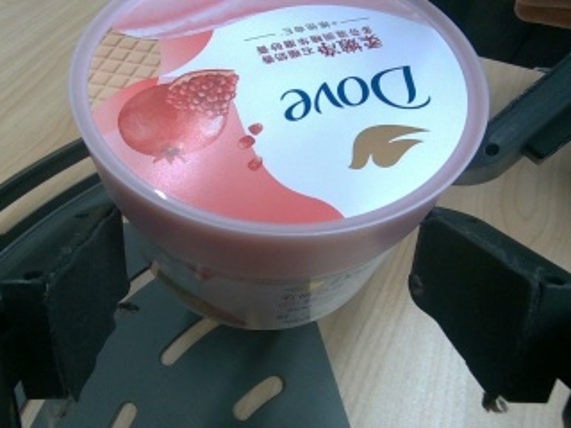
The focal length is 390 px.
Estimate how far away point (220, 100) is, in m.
0.075
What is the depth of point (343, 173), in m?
0.067
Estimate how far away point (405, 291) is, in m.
0.196
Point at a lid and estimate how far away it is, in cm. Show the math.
Position in the image: (304, 118)
Edge pixels: (75, 112), (486, 112)
Span in pixels = 486 - 75 = 411 px
Physical span ≈ 7.9 cm
Depth = focal length · physical span / span in pixels = 390 · 7.9 / 411 = 7.5 cm
